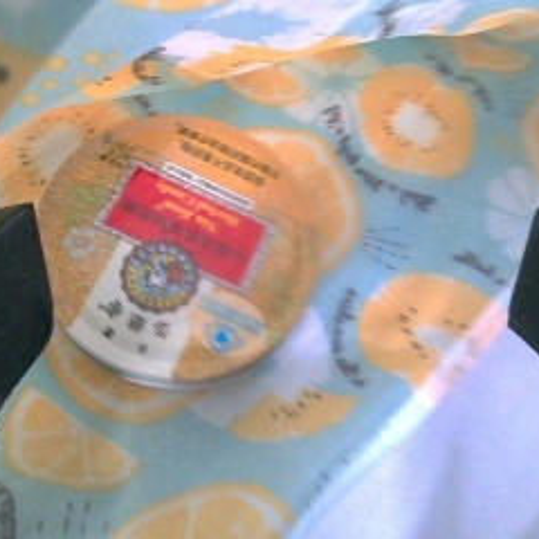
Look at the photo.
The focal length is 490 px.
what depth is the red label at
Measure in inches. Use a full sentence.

In this image, the depth of the red label is roughly 4.8 inches.

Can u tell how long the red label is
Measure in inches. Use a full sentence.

The longest measurement of the red label is around 1.4 inches.

